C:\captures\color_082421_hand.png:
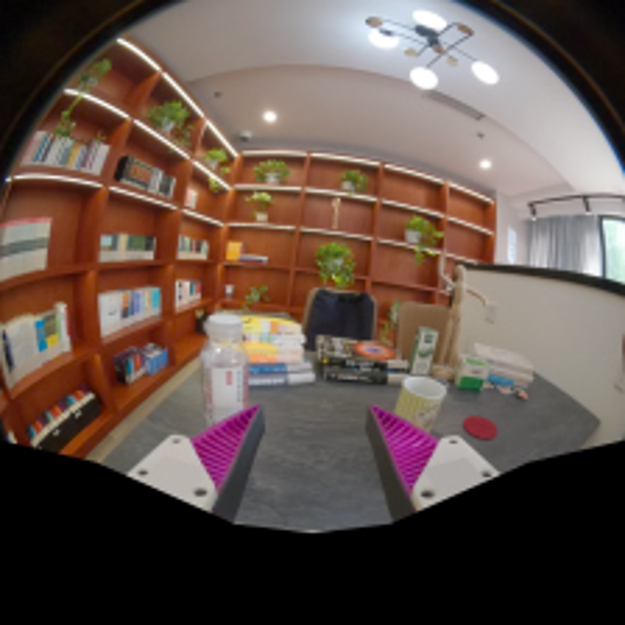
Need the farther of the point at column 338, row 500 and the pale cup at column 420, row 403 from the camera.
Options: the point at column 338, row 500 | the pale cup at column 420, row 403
the pale cup at column 420, row 403
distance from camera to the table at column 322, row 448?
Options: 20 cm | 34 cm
34 cm
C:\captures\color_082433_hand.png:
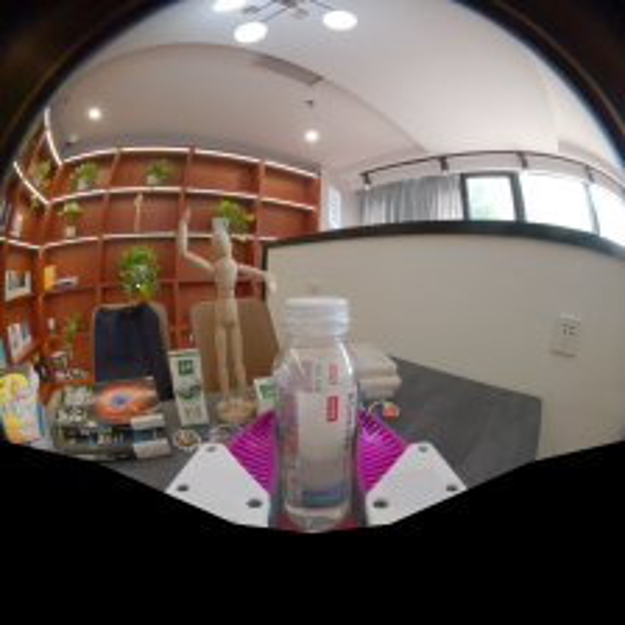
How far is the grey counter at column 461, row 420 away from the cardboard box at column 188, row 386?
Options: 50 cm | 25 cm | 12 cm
50 cm
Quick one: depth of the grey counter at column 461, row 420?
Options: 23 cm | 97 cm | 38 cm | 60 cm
38 cm
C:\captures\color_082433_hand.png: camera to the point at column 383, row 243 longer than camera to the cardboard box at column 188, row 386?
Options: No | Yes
Yes
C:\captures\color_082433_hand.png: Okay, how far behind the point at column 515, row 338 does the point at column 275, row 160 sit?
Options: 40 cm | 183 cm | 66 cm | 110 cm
183 cm
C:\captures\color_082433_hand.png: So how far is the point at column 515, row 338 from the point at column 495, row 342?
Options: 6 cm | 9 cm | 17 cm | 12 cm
6 cm
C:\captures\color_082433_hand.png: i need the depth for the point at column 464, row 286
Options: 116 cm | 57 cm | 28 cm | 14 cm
57 cm
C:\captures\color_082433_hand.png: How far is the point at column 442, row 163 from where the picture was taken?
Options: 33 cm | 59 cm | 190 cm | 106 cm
190 cm
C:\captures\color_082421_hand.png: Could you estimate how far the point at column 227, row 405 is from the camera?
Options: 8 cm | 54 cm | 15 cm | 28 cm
28 cm
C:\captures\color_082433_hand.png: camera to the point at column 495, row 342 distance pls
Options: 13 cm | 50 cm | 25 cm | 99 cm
50 cm
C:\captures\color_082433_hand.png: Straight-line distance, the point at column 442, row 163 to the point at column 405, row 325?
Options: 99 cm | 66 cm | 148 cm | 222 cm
222 cm
